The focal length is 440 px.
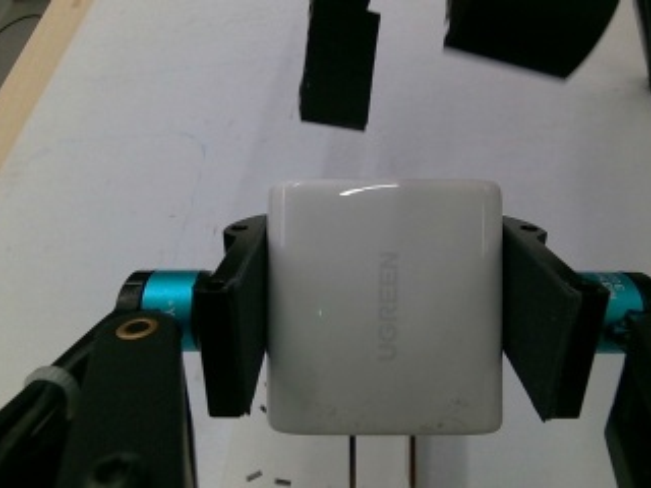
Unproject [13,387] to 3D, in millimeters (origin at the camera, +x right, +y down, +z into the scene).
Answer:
(-201, 92, 288)

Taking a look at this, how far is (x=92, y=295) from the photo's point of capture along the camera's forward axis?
30.5 cm

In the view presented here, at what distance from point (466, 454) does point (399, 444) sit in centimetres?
4.0

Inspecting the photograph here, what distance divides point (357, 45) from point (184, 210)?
0.21 m

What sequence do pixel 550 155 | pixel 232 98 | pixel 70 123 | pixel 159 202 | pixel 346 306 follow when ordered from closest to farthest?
1. pixel 346 306
2. pixel 550 155
3. pixel 159 202
4. pixel 232 98
5. pixel 70 123

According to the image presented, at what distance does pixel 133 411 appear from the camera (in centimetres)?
5.3

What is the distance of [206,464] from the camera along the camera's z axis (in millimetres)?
236

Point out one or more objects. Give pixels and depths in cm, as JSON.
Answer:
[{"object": "white UGREEN charger", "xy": [385, 306], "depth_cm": 7.7}]

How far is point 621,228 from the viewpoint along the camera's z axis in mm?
237

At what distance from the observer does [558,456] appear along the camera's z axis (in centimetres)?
19.8

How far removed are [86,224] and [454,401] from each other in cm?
33.0

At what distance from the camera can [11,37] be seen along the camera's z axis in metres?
1.90

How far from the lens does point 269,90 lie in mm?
351

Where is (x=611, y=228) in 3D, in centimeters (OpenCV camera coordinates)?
(15.9, -0.8, 23.8)

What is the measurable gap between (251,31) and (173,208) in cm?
18.0

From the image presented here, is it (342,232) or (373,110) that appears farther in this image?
(373,110)

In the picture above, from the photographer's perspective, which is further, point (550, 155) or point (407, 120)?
point (407, 120)

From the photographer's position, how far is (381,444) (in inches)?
7.66
